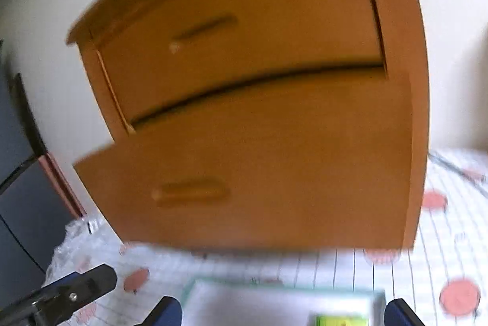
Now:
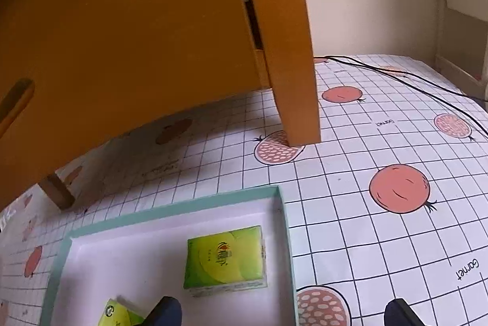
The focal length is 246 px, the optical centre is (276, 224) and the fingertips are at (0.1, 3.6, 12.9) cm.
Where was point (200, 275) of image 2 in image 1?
out of view
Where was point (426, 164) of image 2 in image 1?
[482, 276]
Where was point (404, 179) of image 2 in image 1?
[464, 289]
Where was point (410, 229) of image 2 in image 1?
out of view
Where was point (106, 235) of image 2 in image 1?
[233, 288]
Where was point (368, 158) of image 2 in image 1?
[443, 266]
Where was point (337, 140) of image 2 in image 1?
[423, 247]
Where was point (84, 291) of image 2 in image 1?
out of view
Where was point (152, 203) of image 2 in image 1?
[276, 274]
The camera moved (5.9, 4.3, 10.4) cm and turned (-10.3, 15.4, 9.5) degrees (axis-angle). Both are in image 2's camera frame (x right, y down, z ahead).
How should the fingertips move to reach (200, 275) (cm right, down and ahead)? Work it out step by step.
Same point in image 1: out of view, so can't triangulate
Estimated depth ~ 18.8 cm
Right of the camera ~ -6.1 cm
Down from the camera ~ 4.1 cm
From the fingertips = (right, down, depth) - fingertips = (-6.1, 4.1, 18.8) - (0.1, 3.6, 12.9) = (-6.2, 0.5, 5.9) cm
If I closed now, would that point be between the fingertips? no
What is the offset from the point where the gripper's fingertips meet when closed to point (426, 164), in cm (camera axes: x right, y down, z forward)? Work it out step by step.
Same point in image 1: (482, 276)
Lens distortion: too large to triangulate
Estimated depth ~ 22.1 cm
Right of the camera ~ 16.0 cm
Down from the camera ~ -6.4 cm
From the fingertips = (right, down, depth) - fingertips = (16.0, -6.4, 22.1) - (0.1, 3.6, 12.9) = (15.9, -10.0, 9.2) cm
If I closed now, would that point be between the fingertips? no
